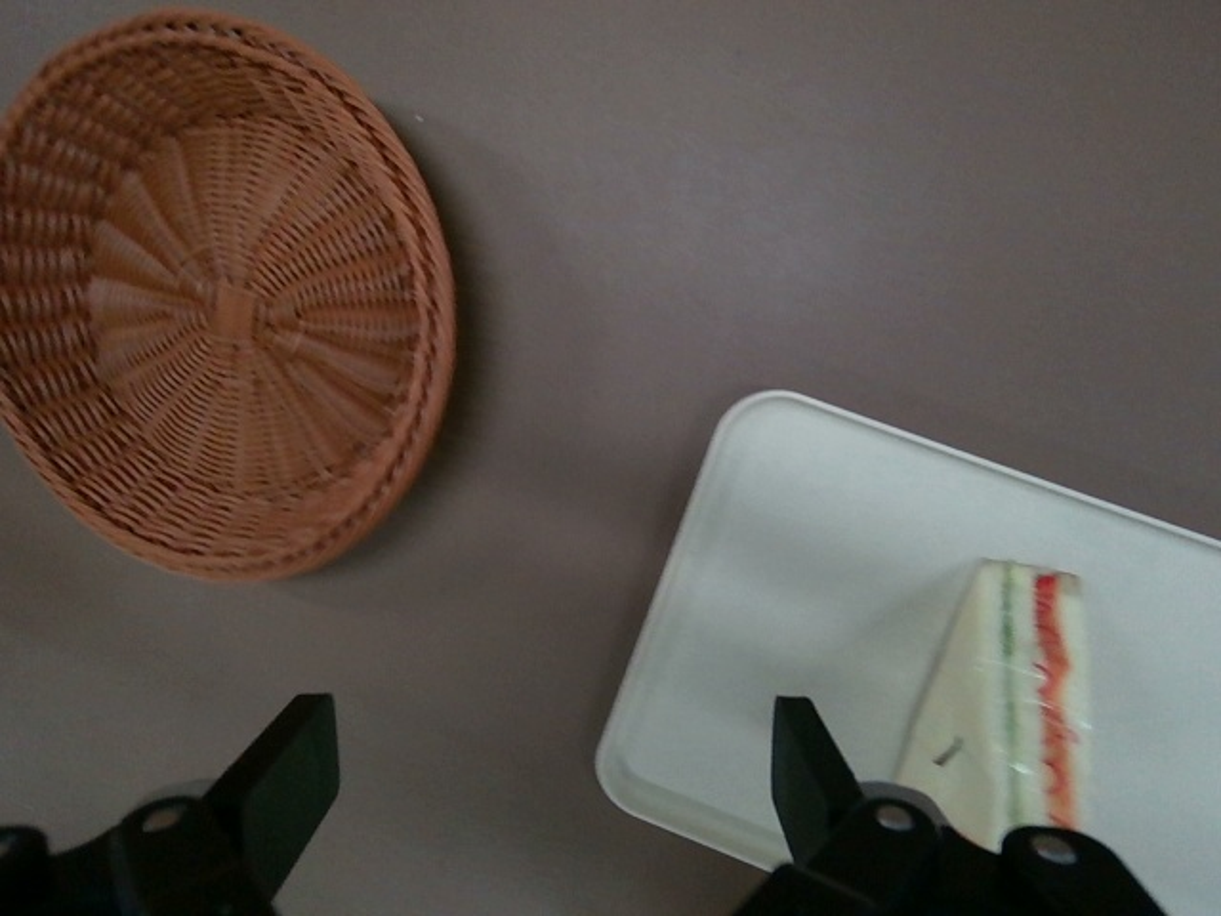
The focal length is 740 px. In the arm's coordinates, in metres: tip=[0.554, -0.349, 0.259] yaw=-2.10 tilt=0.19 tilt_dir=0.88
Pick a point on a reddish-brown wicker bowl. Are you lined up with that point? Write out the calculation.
Reddish-brown wicker bowl: at (210, 296)
Spot straight below the gripper: (675, 499)
Error right in the image: about -0.270 m
Error up in the image: about 0.119 m
Image right, in the arm's axes = (cos(yaw), sin(yaw)) = (cos(-2.10), sin(-2.10)) = (-0.505, -0.863)
Image up, in the arm's axes = (-sin(yaw), cos(yaw)) = (0.863, -0.505)
Move = error right * image right + error up * image up = -0.270 * (-0.505, -0.863) + 0.119 * (0.863, -0.505) = (0.239, 0.173) m
Goal = tip + move = (0.554, -0.349) + (0.239, 0.173) = (0.793, -0.176) m
Distance to move = sqrt(0.239^2 + 0.173^2) = 0.295 m
Lined up (within 0.02 m)? 0.295 >= 0.02, so no
